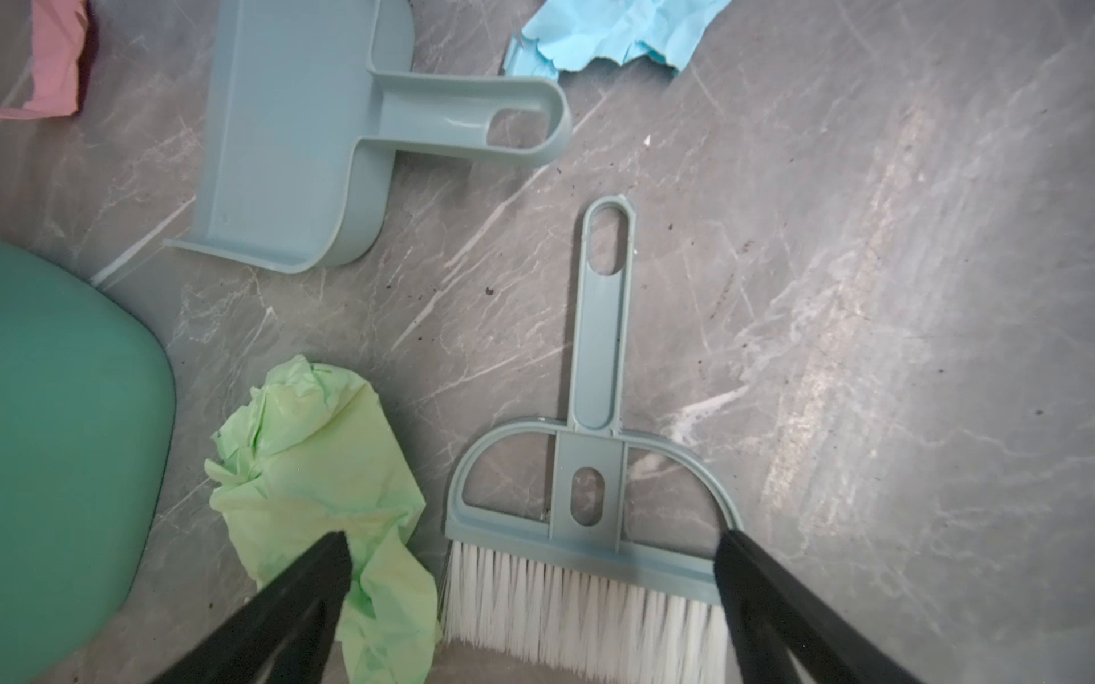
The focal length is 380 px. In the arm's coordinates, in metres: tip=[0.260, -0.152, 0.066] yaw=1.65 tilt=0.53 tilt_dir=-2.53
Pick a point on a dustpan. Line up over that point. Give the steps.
Dustpan: pixel (317, 101)
Spot straight below the gripper: (570, 476)
Offset right in the image ≈ -0.110 m
Offset up in the image ≈ 0.146 m
Image right, in the arm's axes = (cos(yaw), sin(yaw)) = (cos(1.65), sin(1.65)) = (-0.079, 0.997)
Image up, in the arm's axes = (-sin(yaw), cos(yaw)) = (-0.997, -0.079)
Move = offset right · image right + offset up · image up = -0.110 · (-0.079, 0.997) + 0.146 · (-0.997, -0.079) = (-0.137, -0.121) m
Target = tip + move = (0.260, -0.152) + (-0.137, -0.121) = (0.123, -0.273) m
Length of the move = √((-0.137)² + (-0.121)²) = 0.183 m
Lined up to begin with (within 0.02 m)? 0.183 ≥ 0.02, so no
